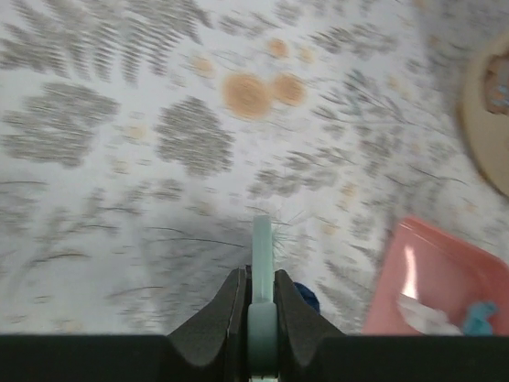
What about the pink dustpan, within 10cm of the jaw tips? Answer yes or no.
no
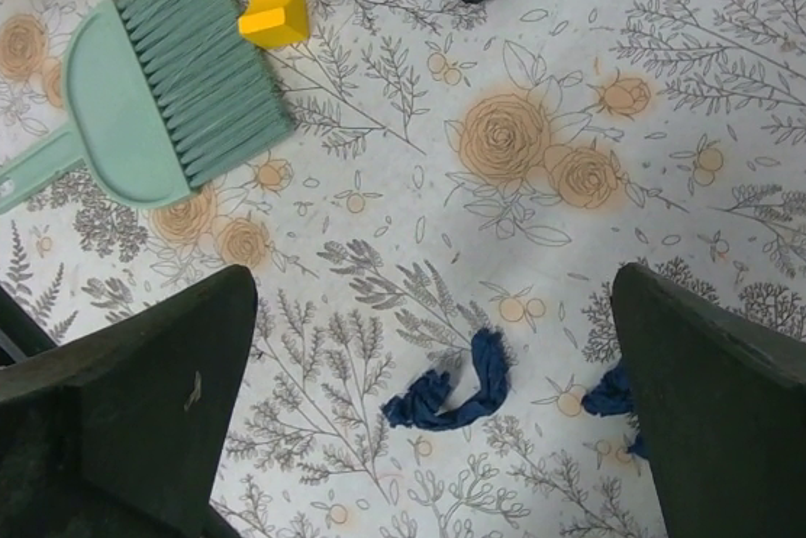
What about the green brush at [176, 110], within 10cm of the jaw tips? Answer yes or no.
no
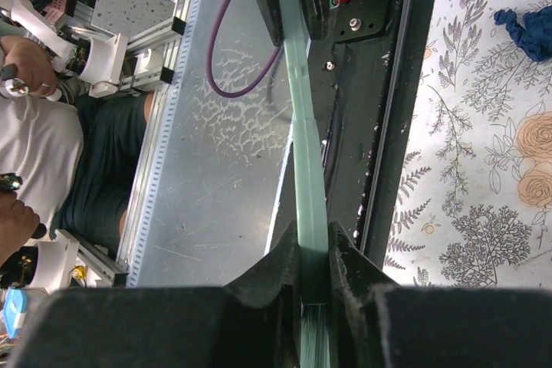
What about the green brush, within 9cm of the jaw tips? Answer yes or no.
yes
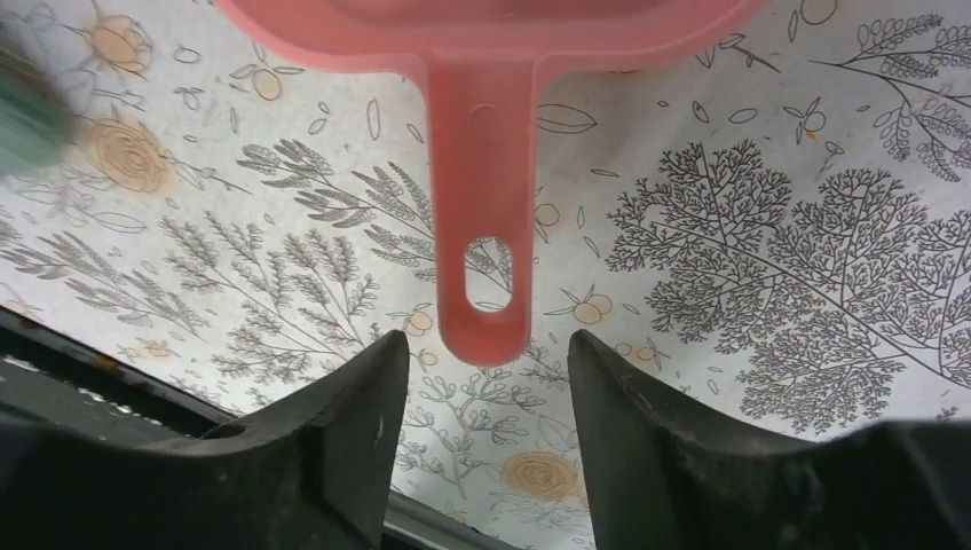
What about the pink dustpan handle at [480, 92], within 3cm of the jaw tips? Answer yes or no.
no
